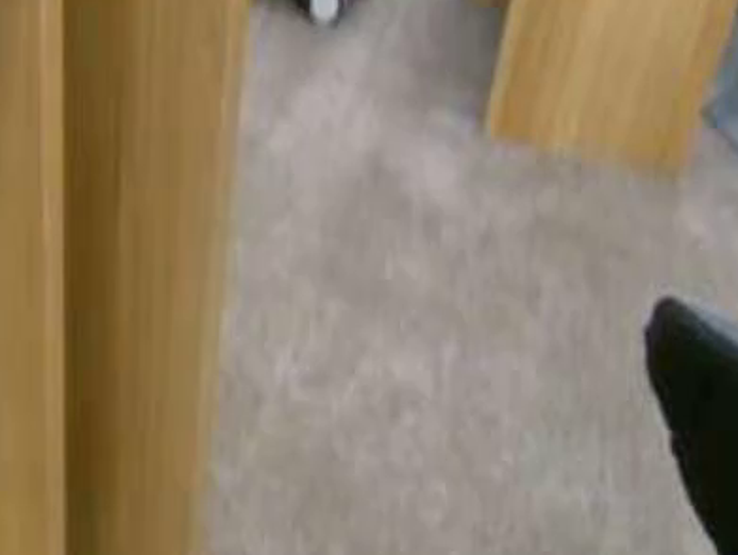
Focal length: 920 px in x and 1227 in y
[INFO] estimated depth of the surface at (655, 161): 1156 mm.
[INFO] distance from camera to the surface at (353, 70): 1233 mm.
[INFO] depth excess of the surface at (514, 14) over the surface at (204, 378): 611 mm.
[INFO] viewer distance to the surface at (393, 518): 704 mm.
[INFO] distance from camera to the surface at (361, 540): 674 mm.
